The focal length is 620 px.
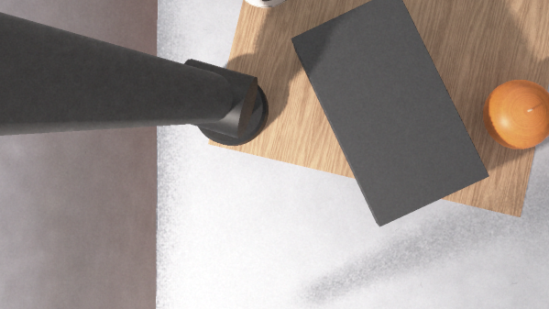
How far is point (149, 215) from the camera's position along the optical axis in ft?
4.227

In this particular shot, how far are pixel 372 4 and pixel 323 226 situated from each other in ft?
0.934

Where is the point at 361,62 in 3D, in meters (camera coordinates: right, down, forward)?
(0.103, -0.108, 0.730)

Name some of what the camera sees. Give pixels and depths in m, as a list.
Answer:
- box (389,108): 0.724 m

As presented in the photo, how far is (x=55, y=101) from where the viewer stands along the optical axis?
286mm

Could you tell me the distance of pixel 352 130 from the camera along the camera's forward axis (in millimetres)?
727

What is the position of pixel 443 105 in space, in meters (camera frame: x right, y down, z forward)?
(0.196, -0.056, 0.717)

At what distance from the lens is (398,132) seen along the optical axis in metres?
0.721

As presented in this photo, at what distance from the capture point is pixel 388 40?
727 millimetres

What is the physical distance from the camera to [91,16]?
39.14 inches

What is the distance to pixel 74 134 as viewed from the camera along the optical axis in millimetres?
931

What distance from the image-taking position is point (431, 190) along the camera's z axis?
715 millimetres
